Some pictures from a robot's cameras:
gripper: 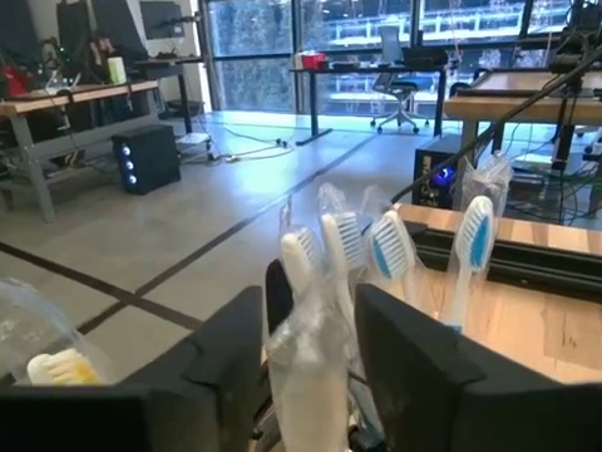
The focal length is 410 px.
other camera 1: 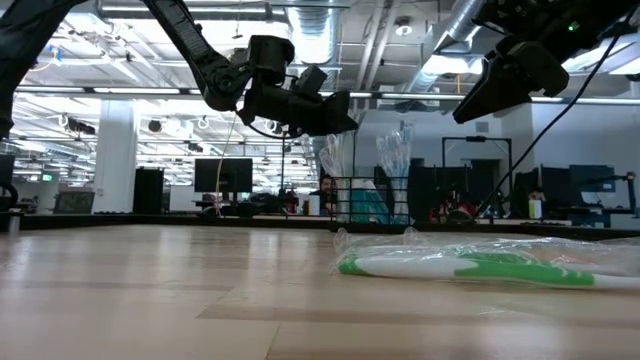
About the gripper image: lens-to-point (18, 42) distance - 3.47 m
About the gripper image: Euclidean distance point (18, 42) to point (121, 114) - 1.27 m
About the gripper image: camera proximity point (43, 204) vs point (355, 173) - point (43, 204)
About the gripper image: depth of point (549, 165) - 2.57 m
